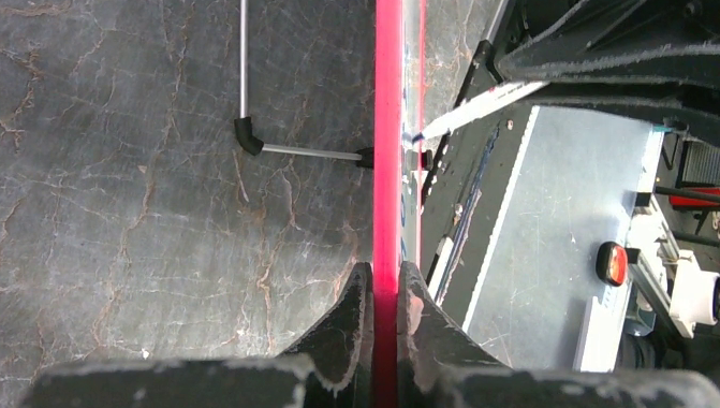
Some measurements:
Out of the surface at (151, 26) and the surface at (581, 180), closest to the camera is the surface at (151, 26).
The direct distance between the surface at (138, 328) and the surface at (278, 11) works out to 8.7 in.
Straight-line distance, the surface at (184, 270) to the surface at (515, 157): 15.3 in.
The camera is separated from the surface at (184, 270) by 11.2 in.
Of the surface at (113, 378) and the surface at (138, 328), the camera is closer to the surface at (113, 378).
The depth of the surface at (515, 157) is 20.9 in.
